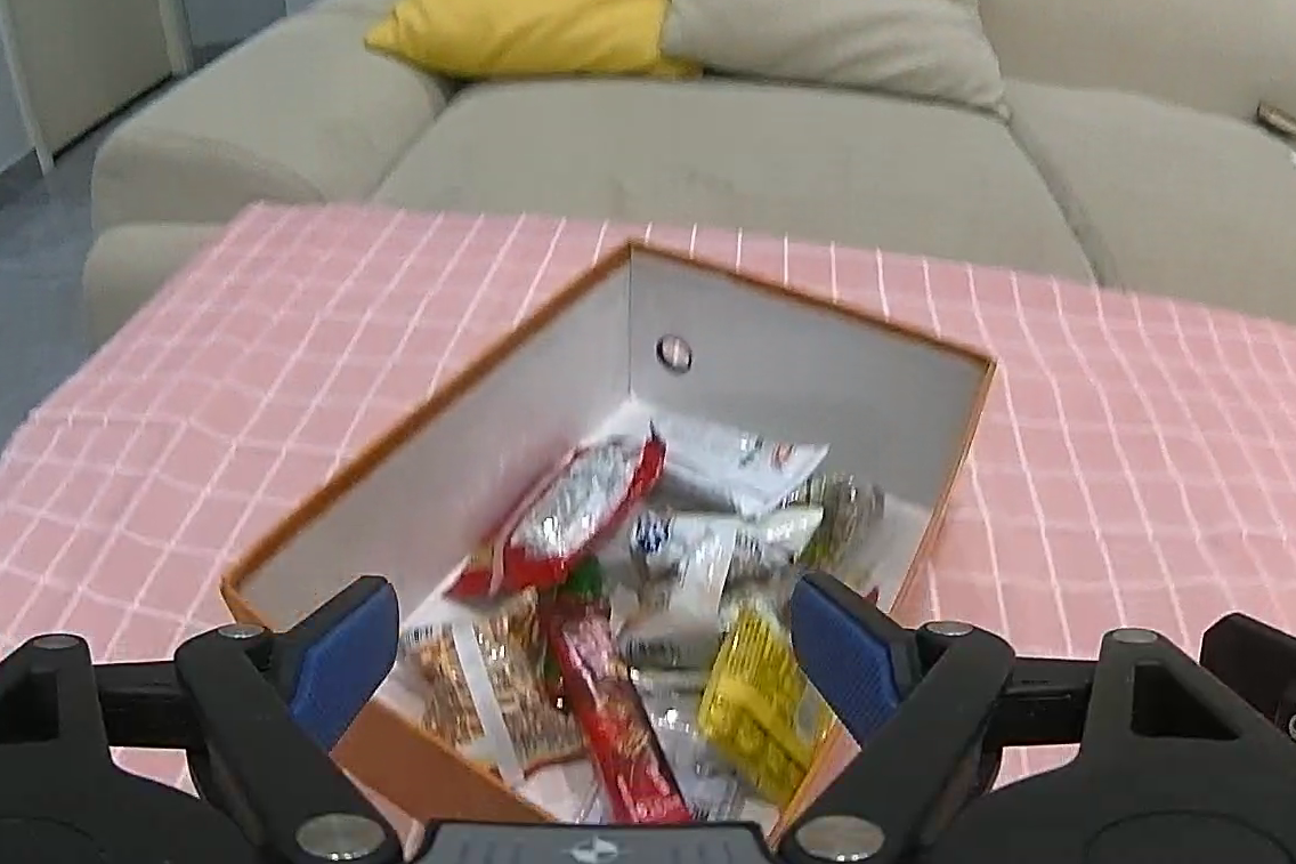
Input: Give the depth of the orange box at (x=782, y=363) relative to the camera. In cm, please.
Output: It's roughly 46.3 cm from the lens.
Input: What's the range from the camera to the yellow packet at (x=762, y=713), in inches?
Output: Its depth is about 12.1 in.
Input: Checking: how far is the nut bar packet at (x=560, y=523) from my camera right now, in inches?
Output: It's about 15.5 in away.
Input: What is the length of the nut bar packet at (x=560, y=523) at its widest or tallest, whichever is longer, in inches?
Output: 4.3 in or so.
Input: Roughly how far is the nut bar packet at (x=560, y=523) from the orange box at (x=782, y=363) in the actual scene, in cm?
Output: My estimate is 15.7 cm.
